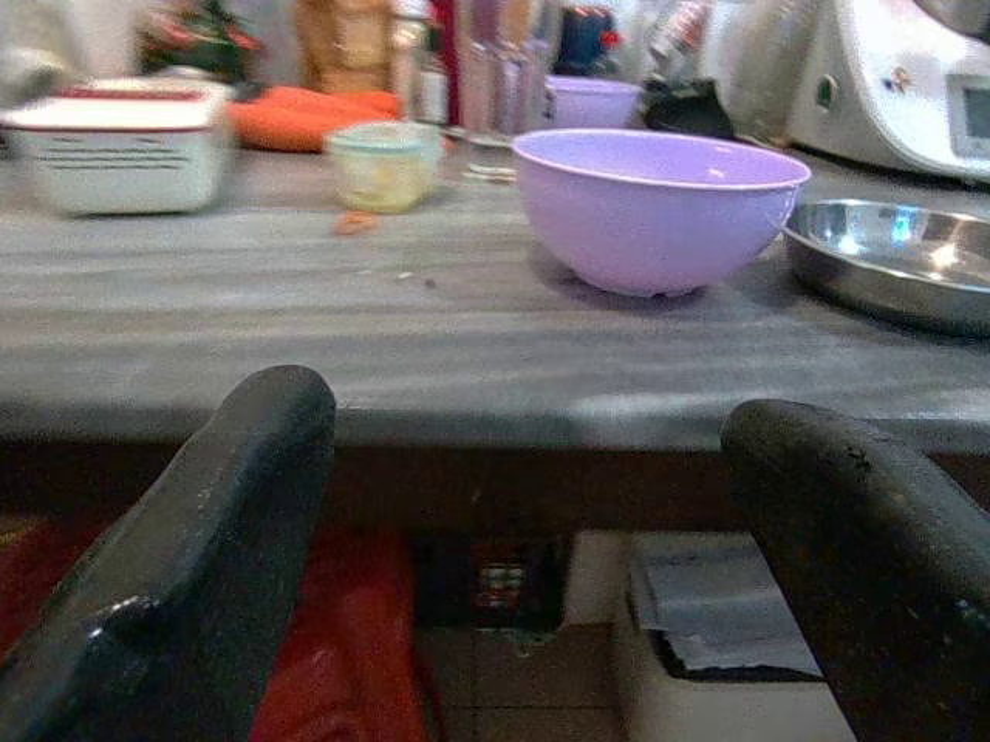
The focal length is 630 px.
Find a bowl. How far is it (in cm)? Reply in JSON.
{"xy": [659, 209], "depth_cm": 25.6}
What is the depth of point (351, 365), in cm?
24.1
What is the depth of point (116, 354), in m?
0.24
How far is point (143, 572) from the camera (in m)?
0.06
